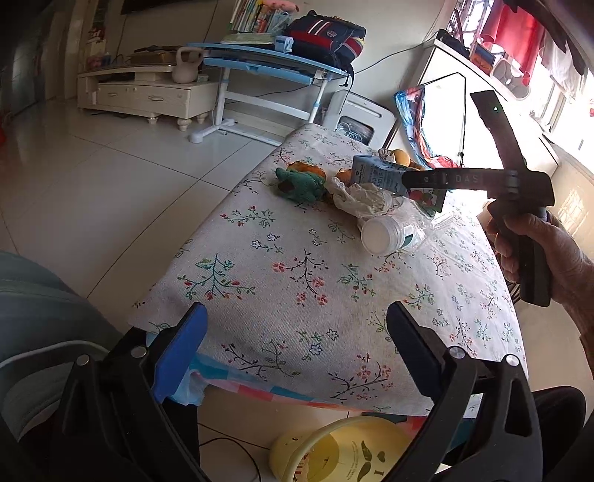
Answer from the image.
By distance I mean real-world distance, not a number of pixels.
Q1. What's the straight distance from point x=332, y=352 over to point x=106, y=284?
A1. Somewhere around 68.6 centimeters.

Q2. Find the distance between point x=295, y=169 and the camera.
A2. Its depth is about 28.4 centimeters.

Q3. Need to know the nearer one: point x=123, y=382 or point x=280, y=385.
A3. point x=123, y=382

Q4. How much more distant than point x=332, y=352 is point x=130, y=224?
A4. Roughly 51.5 centimeters farther from the camera.

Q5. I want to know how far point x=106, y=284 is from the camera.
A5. About 49.8 centimeters.

